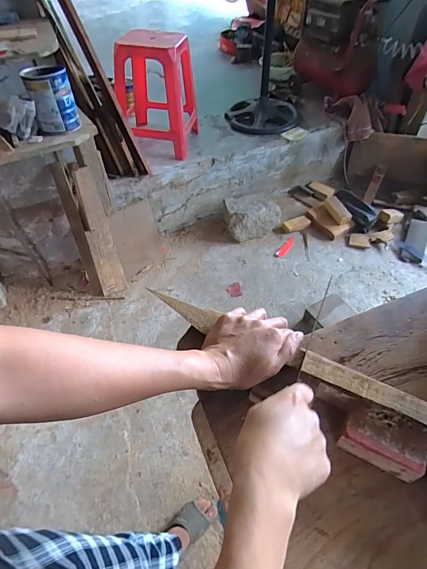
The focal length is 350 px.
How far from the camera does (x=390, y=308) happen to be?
1.735ft

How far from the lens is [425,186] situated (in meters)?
1.93

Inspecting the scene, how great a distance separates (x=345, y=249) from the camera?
5.853 feet

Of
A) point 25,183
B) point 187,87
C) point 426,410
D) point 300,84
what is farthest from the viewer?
point 300,84

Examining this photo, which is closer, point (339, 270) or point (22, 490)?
point (22, 490)

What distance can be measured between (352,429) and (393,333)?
18.6cm

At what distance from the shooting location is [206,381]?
0.36m

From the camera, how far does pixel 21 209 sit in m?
1.47

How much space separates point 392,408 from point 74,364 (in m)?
0.34

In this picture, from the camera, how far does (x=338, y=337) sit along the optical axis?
499 mm

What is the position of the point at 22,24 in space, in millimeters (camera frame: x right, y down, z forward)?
(-550, -749, 1004)

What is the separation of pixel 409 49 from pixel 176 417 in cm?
199.9

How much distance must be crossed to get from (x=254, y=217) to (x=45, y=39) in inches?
42.61

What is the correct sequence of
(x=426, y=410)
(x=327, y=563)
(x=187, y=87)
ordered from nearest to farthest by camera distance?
(x=327, y=563)
(x=426, y=410)
(x=187, y=87)

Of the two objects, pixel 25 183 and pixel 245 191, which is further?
pixel 245 191

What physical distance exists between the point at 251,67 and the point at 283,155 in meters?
1.03

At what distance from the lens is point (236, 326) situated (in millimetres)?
420

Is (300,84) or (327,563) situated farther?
(300,84)

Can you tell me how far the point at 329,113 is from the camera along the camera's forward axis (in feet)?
6.61

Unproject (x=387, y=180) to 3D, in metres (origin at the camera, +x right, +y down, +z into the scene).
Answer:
(1.007, -0.604, 2.013)

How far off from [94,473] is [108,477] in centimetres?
5.1

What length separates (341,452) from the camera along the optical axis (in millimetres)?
397

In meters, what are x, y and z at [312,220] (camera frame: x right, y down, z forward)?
(0.529, -0.342, 1.847)
